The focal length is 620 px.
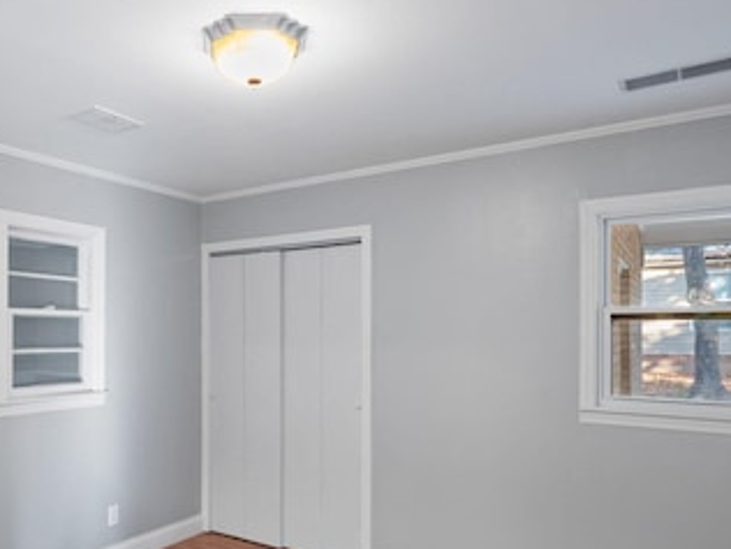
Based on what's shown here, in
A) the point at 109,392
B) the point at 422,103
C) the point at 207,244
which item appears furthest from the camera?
the point at 207,244

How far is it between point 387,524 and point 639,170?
2458 millimetres

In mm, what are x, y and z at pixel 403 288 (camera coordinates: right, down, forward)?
(191, 97, 4043)

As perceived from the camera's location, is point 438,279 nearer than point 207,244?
Yes

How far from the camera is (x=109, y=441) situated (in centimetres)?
377

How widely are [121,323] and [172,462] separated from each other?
1.15m

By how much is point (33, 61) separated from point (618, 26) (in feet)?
7.02

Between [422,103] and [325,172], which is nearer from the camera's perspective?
[422,103]

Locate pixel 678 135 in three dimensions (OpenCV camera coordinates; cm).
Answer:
(145, -66, 350)

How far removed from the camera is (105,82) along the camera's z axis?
2493mm

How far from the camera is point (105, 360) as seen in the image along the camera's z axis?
378 cm

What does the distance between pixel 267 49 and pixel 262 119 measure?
1.00 meters

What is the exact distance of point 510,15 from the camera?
7.46 ft

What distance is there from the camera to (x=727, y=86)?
313 centimetres

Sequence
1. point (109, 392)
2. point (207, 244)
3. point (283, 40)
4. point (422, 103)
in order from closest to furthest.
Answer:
point (283, 40)
point (422, 103)
point (109, 392)
point (207, 244)

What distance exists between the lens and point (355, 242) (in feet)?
14.0

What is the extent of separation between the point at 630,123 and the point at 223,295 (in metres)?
2.79

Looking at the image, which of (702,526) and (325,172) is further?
(325,172)

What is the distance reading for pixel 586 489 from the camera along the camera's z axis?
3.52 meters

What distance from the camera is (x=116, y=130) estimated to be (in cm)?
308

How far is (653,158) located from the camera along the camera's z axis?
3.53m

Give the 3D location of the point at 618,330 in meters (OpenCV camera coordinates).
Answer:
(1.26, 0.31, 3.62)

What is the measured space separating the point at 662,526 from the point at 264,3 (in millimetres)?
3061
